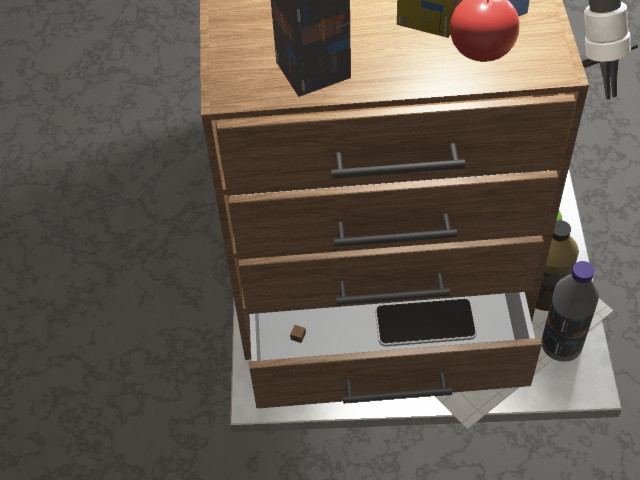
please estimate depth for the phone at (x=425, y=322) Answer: 1.68 metres
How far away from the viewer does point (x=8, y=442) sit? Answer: 2.59 metres
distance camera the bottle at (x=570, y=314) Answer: 1.54 metres
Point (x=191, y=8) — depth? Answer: 3.51 metres
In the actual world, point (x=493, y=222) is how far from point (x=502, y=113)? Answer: 0.21 metres
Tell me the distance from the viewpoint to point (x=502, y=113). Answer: 1.24 metres
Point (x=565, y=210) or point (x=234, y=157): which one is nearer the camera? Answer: point (x=234, y=157)
